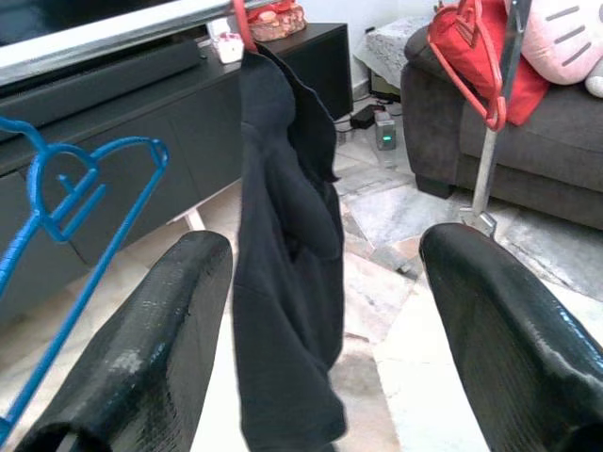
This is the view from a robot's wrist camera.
Operator: Which has the lower depth value, the spot at <5, 195> or the spot at <513, 302>?
Robot: the spot at <513, 302>
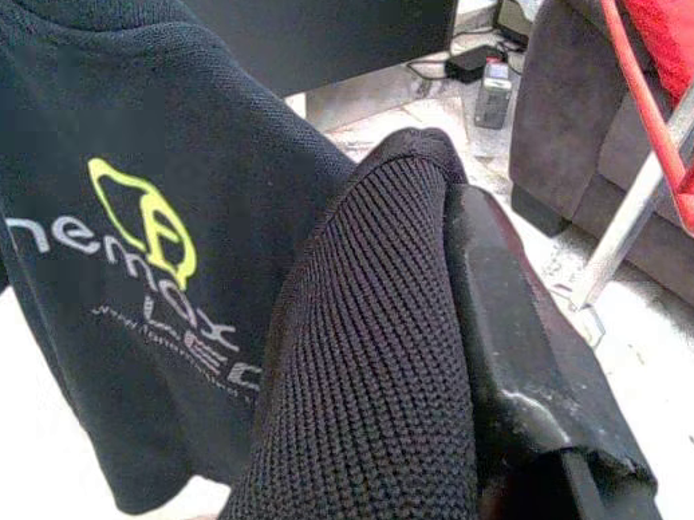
Operator: Which has the lower depth value, the spot at <114, 306> or the spot at <491, 397>?
Robot: the spot at <491, 397>
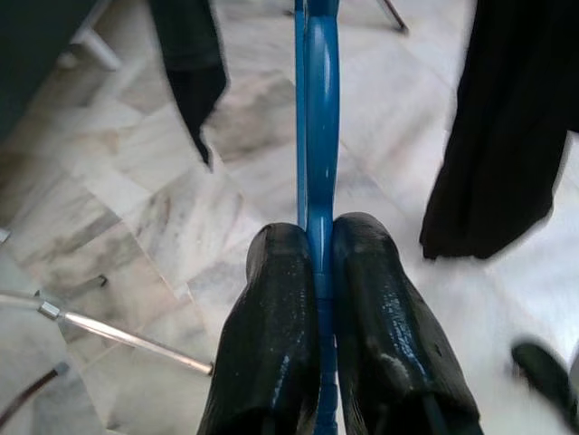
Operator: Which has the lower depth value, the spot at <334, 295> or the spot at <121, 390>?
Robot: the spot at <334, 295>
